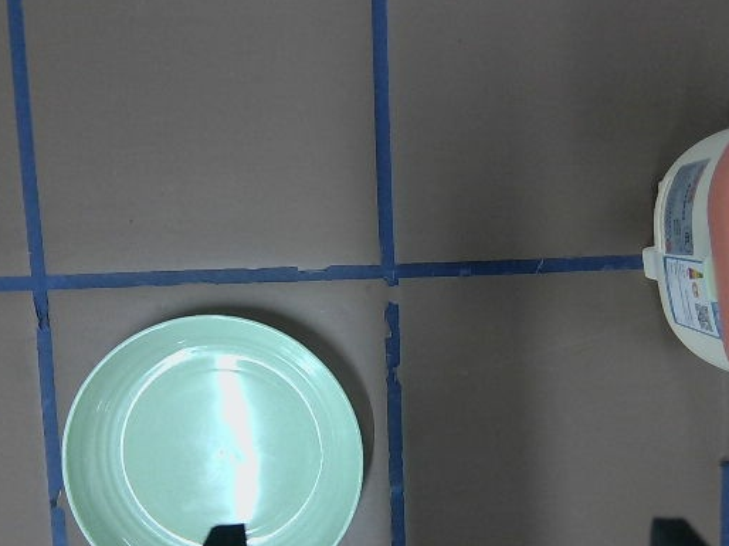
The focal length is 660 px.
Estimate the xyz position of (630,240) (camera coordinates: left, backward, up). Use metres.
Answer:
(-0.186, -0.453, 0.023)

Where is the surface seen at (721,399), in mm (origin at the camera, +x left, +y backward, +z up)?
(-257, -459, -91)

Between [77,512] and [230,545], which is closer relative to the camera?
[230,545]

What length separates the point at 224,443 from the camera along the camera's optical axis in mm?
465

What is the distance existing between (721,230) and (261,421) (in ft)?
1.034

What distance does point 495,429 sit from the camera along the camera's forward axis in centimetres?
46.5

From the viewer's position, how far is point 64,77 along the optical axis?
0.455 m

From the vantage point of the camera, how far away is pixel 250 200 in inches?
18.02

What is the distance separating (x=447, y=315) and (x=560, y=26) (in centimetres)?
21.1

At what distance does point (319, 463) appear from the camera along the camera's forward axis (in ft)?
1.525

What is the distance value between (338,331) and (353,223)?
7.6cm

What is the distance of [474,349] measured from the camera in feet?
1.513

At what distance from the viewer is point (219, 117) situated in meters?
0.455

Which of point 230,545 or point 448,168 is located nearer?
point 230,545

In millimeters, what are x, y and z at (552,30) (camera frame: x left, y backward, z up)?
(-127, -445, 164)

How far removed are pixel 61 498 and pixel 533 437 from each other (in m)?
0.342

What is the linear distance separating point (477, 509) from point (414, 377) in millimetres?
108

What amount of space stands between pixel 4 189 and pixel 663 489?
0.510 meters

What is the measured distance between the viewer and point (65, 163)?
18.06 inches

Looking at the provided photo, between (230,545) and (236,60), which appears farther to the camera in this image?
(236,60)

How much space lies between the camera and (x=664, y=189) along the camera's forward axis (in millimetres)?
405
